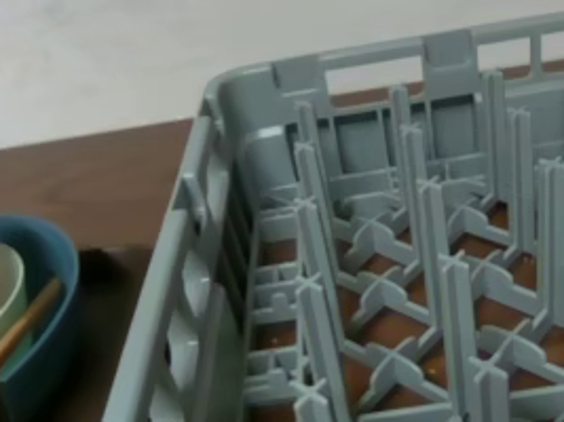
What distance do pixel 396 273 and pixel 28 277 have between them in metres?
0.208

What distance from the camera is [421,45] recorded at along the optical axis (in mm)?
416

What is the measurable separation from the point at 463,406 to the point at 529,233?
0.420 feet

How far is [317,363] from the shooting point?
0.859 ft

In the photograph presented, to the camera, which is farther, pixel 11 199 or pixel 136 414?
pixel 11 199

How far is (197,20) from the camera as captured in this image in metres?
0.590

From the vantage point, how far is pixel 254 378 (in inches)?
12.80

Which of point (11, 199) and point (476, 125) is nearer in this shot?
point (476, 125)

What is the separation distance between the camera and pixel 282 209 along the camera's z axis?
0.442 metres

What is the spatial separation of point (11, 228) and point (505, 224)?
0.293 metres

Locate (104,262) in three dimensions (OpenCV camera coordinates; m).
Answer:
(-0.114, 0.033, 0.458)

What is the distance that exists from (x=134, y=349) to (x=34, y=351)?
116 millimetres

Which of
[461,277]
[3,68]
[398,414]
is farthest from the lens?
[3,68]

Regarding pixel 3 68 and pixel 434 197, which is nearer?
pixel 434 197

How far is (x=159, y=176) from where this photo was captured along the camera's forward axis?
0.554 m

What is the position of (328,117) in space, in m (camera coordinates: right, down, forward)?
(0.030, -0.060, 0.435)

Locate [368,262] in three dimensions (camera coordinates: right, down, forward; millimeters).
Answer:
(51, 30, 396)

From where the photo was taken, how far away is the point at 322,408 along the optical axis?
20.2cm

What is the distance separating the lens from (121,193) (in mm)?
542

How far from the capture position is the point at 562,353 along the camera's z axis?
305 mm

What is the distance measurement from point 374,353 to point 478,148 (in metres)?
0.181

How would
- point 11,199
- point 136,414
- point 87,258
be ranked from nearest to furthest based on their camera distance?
point 136,414 → point 87,258 → point 11,199
